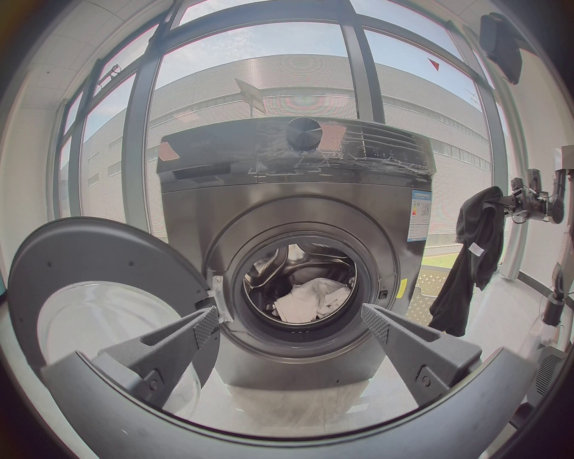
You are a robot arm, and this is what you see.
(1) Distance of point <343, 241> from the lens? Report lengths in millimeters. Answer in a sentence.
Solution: The camera is separated from point <343, 241> by 292 mm.
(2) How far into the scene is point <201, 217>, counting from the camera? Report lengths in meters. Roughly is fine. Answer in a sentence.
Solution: The camera sees point <201, 217> at a depth of 0.28 m.
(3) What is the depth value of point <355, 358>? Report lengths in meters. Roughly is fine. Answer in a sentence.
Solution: The z-distance from the camera to point <355, 358> is 0.37 m.
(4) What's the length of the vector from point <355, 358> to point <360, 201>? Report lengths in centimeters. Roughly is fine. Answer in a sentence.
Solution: The estimated distance from point <360, 201> to point <355, 358> is 47 cm.
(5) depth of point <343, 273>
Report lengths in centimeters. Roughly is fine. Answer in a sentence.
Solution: Point <343, 273> appears at a camera distance of 65 cm.
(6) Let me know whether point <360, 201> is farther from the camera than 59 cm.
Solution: no
